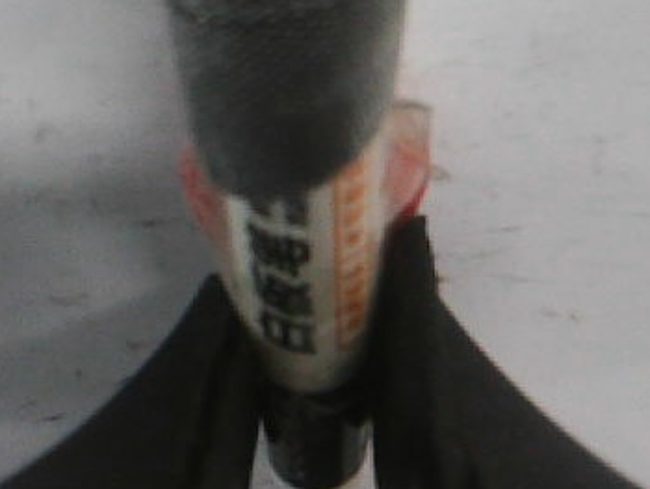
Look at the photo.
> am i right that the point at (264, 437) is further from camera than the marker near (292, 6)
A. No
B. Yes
B
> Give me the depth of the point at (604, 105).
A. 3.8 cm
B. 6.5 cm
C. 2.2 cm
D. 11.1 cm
D
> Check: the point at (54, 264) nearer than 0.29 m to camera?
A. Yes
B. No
A
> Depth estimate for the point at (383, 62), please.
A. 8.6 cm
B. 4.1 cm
A
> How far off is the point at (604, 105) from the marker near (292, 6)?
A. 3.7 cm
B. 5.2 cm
B
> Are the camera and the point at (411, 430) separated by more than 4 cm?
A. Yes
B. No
A
